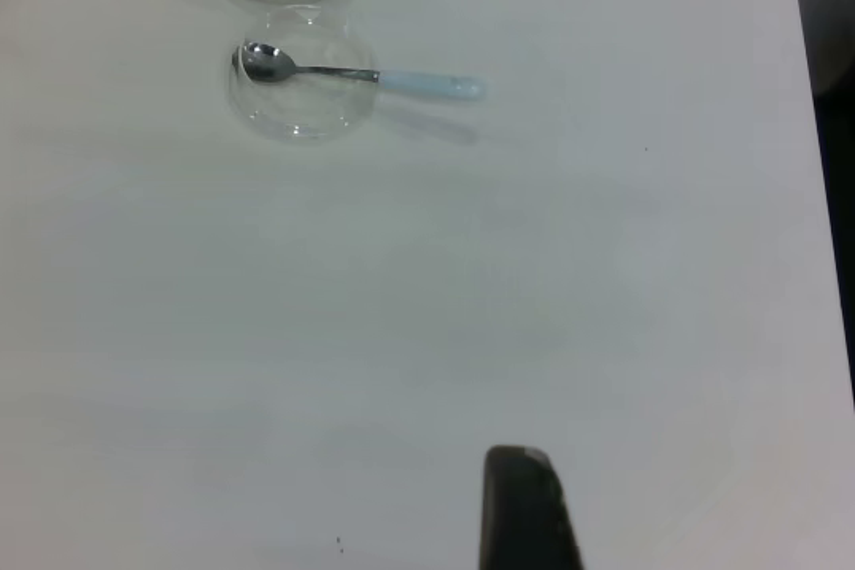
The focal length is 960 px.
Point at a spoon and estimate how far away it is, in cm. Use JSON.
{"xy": [267, 65], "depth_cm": 56.0}
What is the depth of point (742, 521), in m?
0.463
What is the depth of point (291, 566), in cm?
44.4
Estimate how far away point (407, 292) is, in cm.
50.7
